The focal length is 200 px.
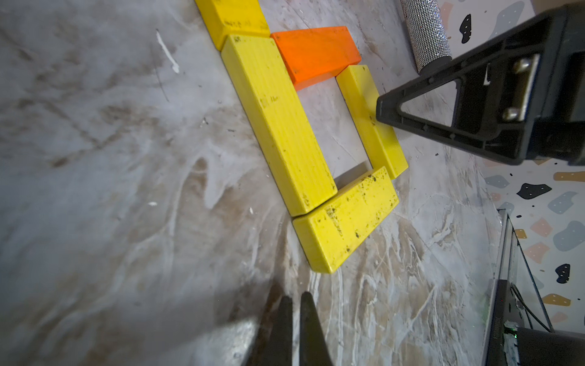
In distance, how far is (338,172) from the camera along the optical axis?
0.143m

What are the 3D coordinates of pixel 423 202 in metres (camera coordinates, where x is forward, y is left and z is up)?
(0.214, -0.140, -0.012)

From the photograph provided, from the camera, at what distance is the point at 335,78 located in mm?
165

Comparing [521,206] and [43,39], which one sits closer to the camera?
[43,39]

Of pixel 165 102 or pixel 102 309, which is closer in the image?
pixel 102 309

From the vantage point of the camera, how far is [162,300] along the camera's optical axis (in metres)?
0.072

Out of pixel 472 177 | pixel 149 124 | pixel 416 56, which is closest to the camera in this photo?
pixel 149 124

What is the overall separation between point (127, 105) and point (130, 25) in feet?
0.112

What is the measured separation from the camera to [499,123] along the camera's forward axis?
0.367ft

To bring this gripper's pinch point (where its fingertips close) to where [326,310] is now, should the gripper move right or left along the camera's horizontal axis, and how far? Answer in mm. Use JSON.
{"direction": "right", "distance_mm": 21}

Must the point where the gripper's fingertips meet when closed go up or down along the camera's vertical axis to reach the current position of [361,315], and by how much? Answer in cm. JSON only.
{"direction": "down", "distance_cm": 2.2}

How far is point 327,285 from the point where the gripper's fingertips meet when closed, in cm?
3.0

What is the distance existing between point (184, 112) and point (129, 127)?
0.070 feet

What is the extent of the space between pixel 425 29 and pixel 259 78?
0.306m

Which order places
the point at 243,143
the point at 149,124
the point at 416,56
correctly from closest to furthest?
1. the point at 149,124
2. the point at 243,143
3. the point at 416,56

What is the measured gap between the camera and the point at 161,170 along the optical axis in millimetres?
80

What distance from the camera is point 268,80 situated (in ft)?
0.339

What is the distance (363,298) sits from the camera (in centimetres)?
13.1

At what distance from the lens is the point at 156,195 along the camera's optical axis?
0.077 meters

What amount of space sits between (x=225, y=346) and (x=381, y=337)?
4.16 inches

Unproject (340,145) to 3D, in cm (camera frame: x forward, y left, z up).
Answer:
(15.1, -3.8, 3.1)

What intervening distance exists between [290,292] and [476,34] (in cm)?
55.5

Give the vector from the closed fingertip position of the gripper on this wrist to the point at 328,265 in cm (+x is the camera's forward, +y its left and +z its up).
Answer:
(0.5, -1.9, 1.6)

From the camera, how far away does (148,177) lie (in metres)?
0.077

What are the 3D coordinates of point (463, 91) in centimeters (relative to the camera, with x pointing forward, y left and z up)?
(14.5, -12.3, 6.5)

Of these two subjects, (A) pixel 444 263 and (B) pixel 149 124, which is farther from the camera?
(A) pixel 444 263

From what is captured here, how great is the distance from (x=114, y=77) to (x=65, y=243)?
57mm
